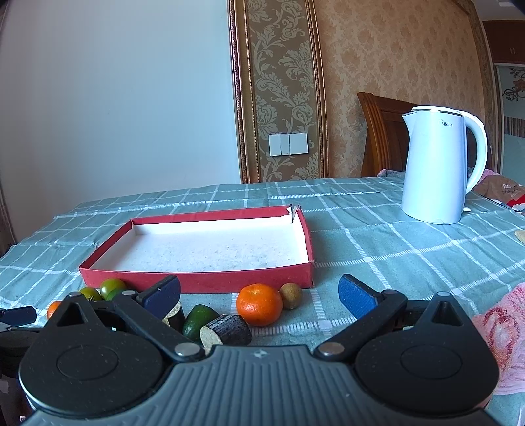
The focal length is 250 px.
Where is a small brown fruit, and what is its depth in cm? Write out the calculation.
Location: (290, 295)
Edge pixels: (288, 282), (295, 308)
Size in the image = sqrt((295 - 288)^2 + (308 - 282)^2) = 27 px
Actual size: about 2.8 cm
Distance = focal length * actual size / size in the image = 250 * 2.8 / 27 = 25.9 cm
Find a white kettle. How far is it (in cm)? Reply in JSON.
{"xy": [440, 167], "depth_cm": 37.0}
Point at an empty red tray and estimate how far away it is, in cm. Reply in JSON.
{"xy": [229, 280], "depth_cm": 26.2}
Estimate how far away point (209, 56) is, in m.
0.815
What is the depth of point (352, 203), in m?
0.531
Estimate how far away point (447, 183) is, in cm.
36.9
